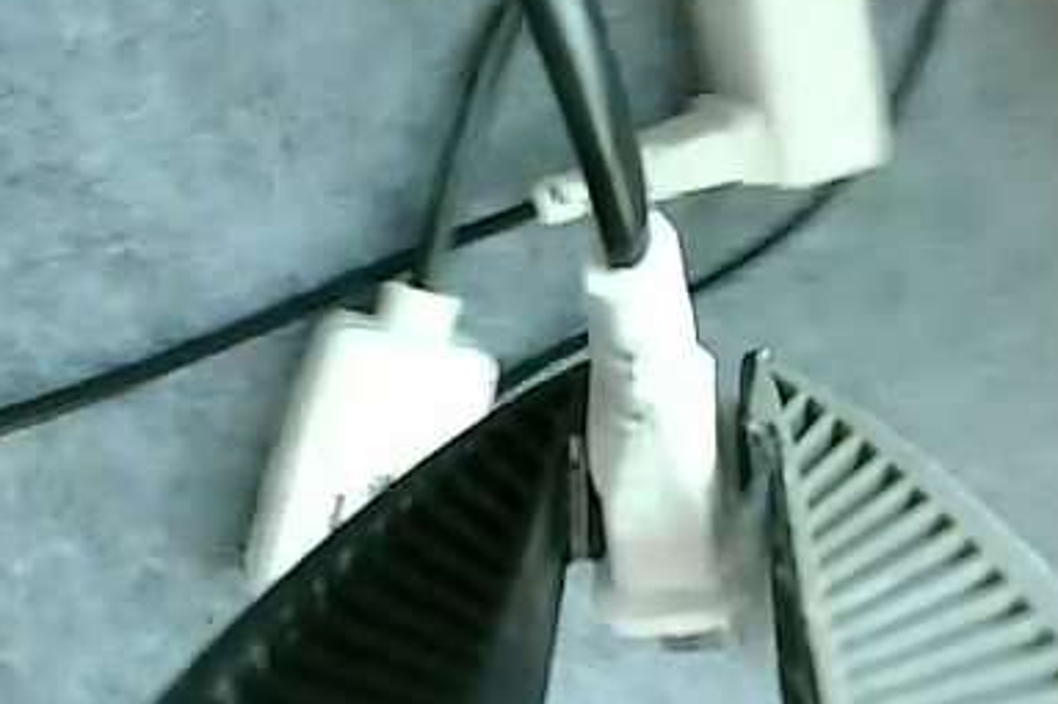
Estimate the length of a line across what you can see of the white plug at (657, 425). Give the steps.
Physical size ≈ 1.2 cm
Opposite edges: (588, 430), (717, 422)
Size in the image = √((717 - 588)² + (430 - 422)²) = 129 px
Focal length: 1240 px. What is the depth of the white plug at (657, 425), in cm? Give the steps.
Depth = focal length · physical size / size in the image = 1240 · 1.2 / 129 = 11.5 cm
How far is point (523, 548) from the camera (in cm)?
10.5
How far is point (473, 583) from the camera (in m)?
0.099
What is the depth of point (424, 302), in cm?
21.1
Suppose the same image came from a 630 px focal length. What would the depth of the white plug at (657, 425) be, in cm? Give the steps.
Depth = focal length · physical size / size in the image = 630 · 1.2 / 129 = 5.9 cm
